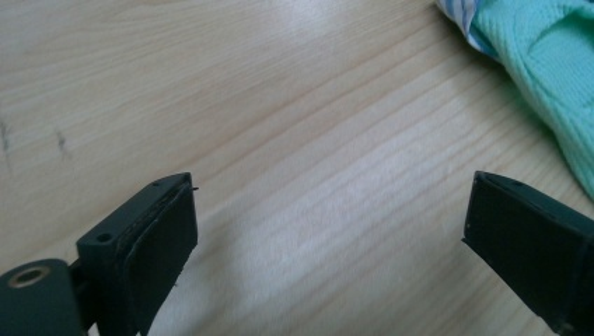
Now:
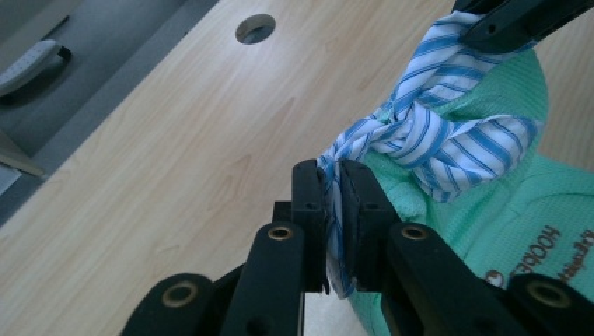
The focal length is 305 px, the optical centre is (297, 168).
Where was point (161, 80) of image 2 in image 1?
out of view
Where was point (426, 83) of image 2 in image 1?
moved
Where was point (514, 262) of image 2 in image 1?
out of view
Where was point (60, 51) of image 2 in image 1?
out of view
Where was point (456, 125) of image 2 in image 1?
out of view
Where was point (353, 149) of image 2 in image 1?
moved
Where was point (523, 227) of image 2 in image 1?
out of view
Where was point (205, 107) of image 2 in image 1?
out of view
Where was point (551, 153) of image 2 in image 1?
out of view
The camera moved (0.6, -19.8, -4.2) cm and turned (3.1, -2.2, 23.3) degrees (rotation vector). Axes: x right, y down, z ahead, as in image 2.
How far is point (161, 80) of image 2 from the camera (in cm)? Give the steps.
Same point in image 1: out of view, so can't triangulate
Depth by eye ≈ 34.8 cm
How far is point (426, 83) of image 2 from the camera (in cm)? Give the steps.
Same point in image 1: it moved, so can't triangulate
Depth by eye ≈ 10.5 cm
